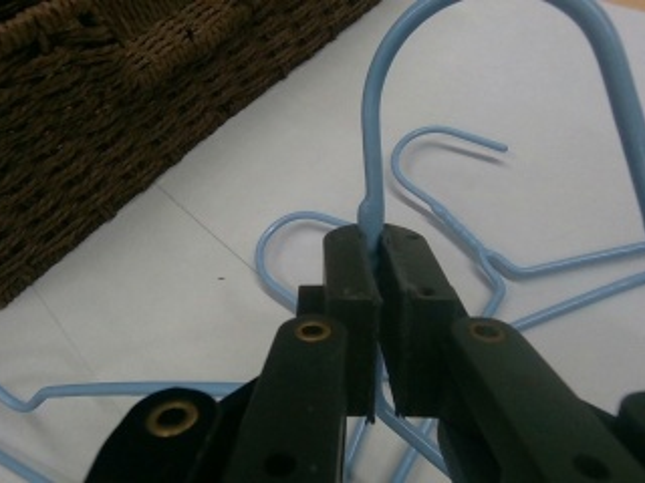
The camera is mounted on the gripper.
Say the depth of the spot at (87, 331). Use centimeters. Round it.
around 23cm
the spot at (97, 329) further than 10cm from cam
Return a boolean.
true
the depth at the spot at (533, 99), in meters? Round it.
around 0.26m
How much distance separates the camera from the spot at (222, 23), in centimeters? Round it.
around 25cm
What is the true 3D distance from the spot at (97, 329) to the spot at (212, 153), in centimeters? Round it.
around 12cm
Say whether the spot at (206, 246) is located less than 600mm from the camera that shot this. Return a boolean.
true
